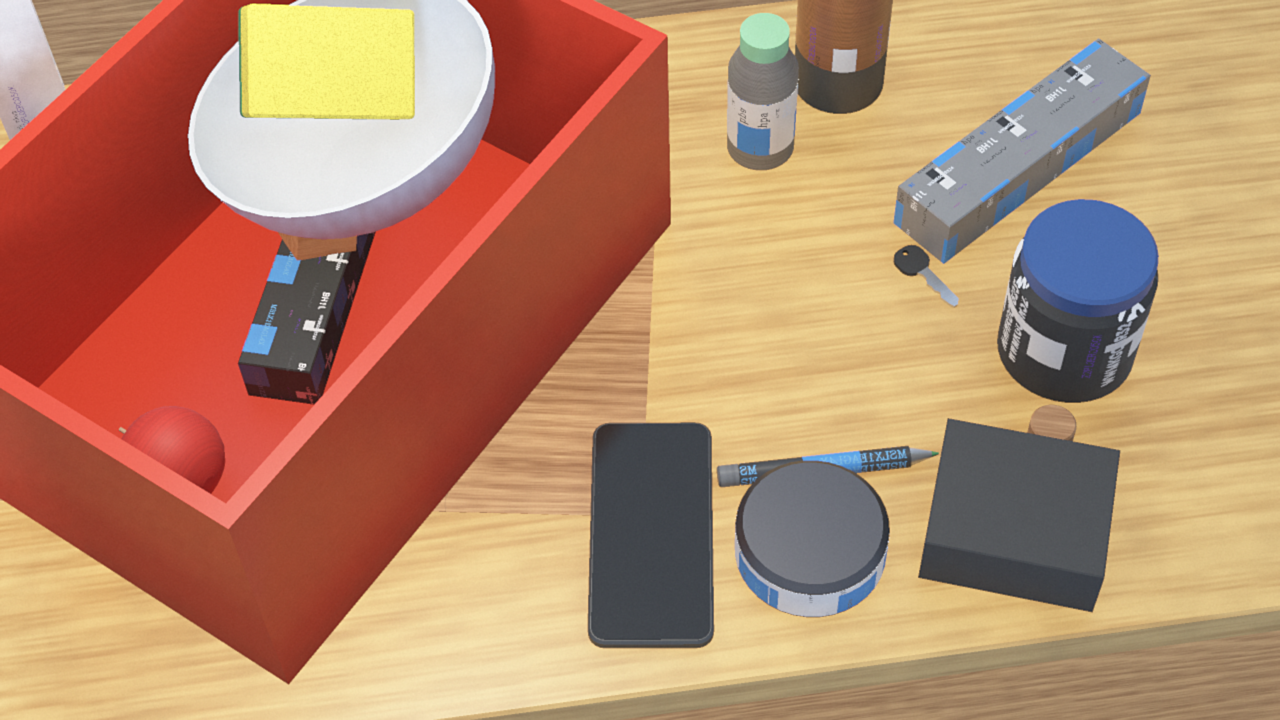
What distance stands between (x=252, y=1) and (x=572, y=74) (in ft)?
0.657

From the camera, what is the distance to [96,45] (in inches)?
103.53

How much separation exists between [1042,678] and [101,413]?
47.05 inches

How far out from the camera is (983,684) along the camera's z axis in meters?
2.079

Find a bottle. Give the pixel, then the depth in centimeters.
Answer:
(762,94), 122.9 centimeters

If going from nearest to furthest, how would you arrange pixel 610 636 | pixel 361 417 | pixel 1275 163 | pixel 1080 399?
pixel 361 417, pixel 610 636, pixel 1080 399, pixel 1275 163

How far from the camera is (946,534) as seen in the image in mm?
1087

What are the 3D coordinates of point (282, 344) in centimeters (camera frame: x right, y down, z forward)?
(-20.9, -0.9, 117.2)

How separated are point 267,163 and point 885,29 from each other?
397 mm

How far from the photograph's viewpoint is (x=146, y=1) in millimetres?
2673

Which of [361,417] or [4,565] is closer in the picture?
[361,417]

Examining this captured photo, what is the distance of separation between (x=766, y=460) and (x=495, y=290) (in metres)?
0.191

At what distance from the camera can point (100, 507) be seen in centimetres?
105.2

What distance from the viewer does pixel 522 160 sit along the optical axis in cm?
129.4

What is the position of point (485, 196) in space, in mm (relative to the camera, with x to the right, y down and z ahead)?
(-99, -104, 1278)

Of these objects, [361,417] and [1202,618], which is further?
[1202,618]

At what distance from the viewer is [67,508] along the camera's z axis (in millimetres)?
1091

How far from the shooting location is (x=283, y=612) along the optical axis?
3.421 feet

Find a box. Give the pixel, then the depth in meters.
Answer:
[1020,150], 1.243 meters
